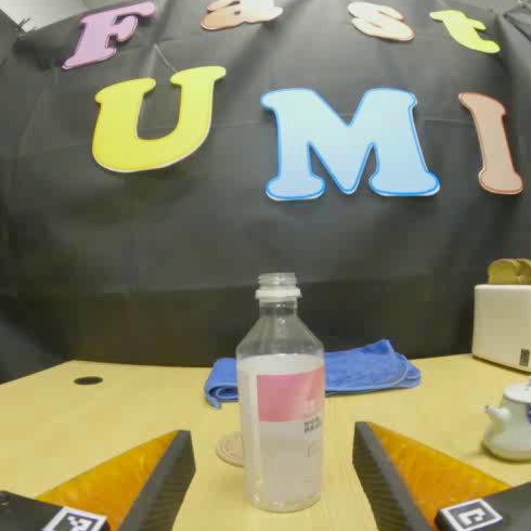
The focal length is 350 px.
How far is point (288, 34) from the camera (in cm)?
70.8
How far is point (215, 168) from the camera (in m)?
0.693
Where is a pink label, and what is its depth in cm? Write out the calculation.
Pixel: (286, 392)
Opposite edges: (256, 400), (323, 390)
Size in pixels = sqrt((323 - 256)^2 + (400 - 390)^2) = 68 px
Real size ≈ 4.5 cm
Distance = focal length * real size / size in pixels = 350 * 4.5 / 68 = 23.2 cm
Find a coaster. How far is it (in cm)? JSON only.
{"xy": [229, 447], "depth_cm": 35.1}
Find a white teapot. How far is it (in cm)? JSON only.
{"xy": [522, 430], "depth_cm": 21.8}
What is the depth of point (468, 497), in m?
0.072
